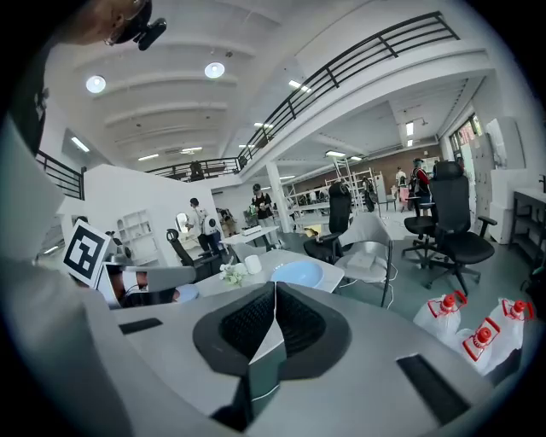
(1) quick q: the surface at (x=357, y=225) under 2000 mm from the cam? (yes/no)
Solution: yes
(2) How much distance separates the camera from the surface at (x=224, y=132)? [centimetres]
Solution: The depth is 566.6 cm.
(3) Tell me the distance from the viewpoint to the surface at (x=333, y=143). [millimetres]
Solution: About 3441 mm.
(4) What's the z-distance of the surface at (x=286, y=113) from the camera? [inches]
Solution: I'd say 119.9 in.
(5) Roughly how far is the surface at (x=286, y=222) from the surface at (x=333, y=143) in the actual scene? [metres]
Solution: It's about 2.882 m.
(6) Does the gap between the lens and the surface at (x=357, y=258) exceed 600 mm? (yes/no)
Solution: yes
